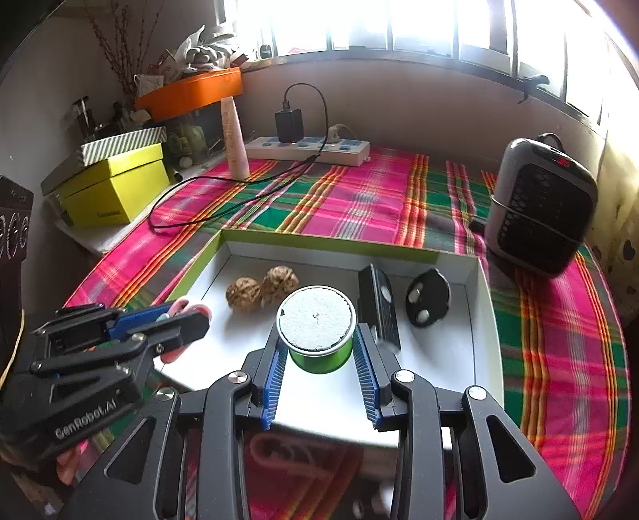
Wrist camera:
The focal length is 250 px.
(1) What's the range from the camera to the matte grey lid at pixel <316, 334> in inches? Roughly is fine. Just the number.
Solution: 4
(2) What's the range from the camera to the spot at pixel <389, 198> in inches? Roughly is fine. Just the number.
Solution: 12
(3) What's the range from the camera to the spot at pixel <358, 433> in inches? Roughly is fine. Just the number.
Solution: 5
